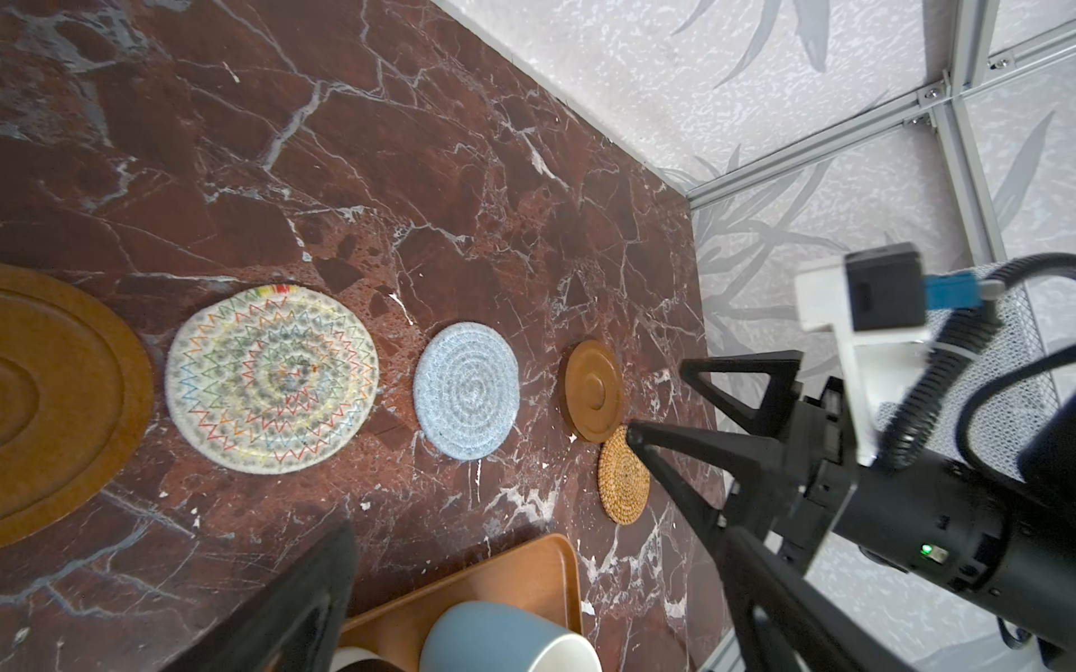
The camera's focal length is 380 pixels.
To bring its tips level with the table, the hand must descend 198 millimeters.
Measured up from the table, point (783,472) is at 225 millimeters.
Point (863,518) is 243 millimeters above the table.
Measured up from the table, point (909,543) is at 258 millimeters.
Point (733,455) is 206 millimeters above the table.
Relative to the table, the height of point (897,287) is 271 millimeters.
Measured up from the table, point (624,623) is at 0 millimeters.
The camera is 273 millimeters above the table.
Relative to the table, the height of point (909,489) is 261 millimeters.
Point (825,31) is 254 millimeters above the table.
